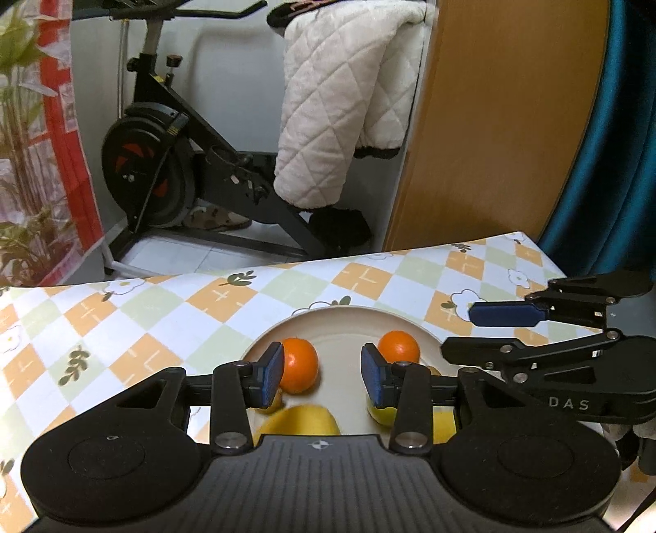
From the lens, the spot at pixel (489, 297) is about 34.6 centimeters away.
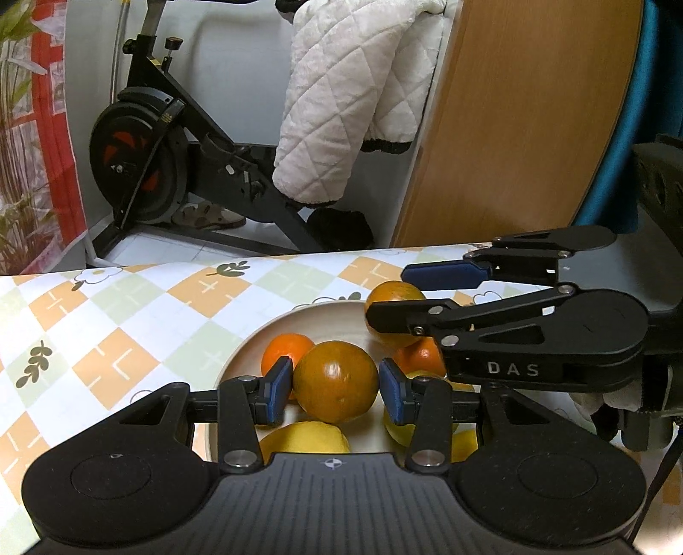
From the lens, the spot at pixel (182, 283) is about 26.5 centimeters away.
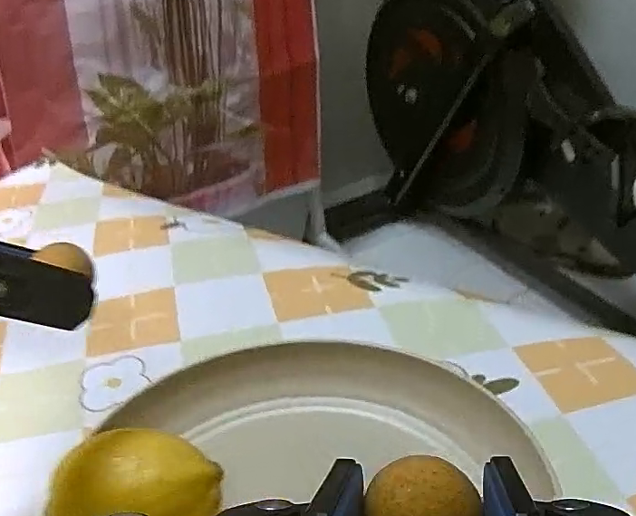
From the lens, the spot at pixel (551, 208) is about 129.3 centimeters away.
